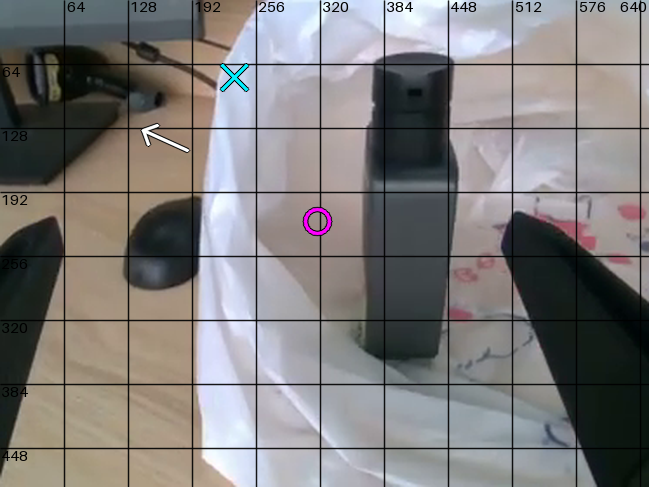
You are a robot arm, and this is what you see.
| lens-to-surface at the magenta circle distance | 385 millimetres |
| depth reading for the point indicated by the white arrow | 572 millimetres |
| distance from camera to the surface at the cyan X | 251 millimetres |
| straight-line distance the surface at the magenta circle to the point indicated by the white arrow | 280 millimetres |
